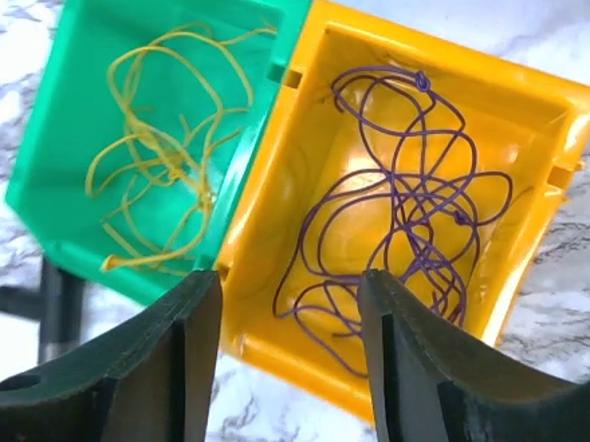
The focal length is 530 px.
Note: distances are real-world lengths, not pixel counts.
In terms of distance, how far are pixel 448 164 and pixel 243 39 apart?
126 mm

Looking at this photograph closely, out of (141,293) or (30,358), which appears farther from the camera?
(30,358)

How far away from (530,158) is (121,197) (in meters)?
0.23

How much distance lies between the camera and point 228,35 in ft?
0.97

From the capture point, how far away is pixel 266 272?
0.888ft

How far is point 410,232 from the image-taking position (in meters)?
0.28

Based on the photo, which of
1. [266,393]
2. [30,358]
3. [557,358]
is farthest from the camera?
[30,358]

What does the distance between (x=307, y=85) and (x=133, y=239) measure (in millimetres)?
161

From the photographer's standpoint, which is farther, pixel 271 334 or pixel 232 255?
pixel 271 334

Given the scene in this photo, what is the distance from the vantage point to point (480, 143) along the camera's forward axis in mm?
268

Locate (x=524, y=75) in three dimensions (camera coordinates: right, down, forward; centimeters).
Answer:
(8.6, -5.5, 19.4)

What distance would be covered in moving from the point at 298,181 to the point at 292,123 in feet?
0.15

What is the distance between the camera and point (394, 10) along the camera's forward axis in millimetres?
284

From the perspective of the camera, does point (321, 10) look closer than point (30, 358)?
Yes

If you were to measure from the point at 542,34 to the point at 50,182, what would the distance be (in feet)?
0.87

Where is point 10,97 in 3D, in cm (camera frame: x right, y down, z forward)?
(-19.8, -8.6, 36.8)

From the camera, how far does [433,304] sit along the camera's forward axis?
0.27 meters

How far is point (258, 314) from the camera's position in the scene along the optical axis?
0.911ft

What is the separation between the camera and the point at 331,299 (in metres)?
0.29

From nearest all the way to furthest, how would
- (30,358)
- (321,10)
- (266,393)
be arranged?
(321,10) → (266,393) → (30,358)

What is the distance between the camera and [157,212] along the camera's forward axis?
0.33m

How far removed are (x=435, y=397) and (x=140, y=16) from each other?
270 mm

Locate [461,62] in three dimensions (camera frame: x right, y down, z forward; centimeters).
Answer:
(6.4, -6.1, 20.0)
